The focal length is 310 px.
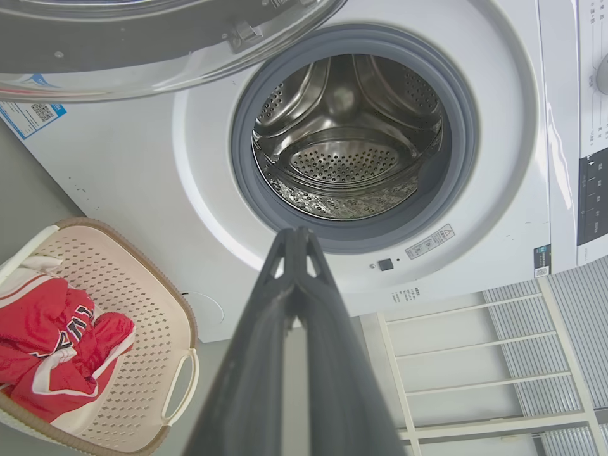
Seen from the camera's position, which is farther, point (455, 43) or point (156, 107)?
point (156, 107)

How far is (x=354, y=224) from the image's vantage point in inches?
21.97

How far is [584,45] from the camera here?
0.330 metres

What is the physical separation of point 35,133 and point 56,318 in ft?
0.934

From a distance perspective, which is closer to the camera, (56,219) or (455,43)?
(455,43)

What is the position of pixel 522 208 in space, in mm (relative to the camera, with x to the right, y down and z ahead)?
(315, -29, 444)

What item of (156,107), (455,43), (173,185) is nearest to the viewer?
(455,43)

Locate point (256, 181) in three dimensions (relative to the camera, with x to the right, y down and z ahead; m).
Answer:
(-0.076, -0.073, 0.490)

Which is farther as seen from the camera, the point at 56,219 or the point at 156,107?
the point at 56,219

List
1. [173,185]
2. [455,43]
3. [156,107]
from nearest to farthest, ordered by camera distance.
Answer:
[455,43]
[156,107]
[173,185]

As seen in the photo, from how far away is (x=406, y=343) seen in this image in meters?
1.900

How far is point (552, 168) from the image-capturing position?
41.0 centimetres

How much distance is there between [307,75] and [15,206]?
0.623 m

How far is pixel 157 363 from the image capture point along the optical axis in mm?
523

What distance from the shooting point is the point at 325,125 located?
2.646 feet

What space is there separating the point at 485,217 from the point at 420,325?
5.166 feet

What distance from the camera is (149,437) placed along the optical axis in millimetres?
419

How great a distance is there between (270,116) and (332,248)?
0.431 m

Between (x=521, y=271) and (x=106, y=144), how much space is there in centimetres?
68.5

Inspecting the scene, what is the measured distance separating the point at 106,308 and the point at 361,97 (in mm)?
706

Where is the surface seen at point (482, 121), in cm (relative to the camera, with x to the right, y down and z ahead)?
(23.1, -13.8, 39.8)

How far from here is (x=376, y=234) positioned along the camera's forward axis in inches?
20.79

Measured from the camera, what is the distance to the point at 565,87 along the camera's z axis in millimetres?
356
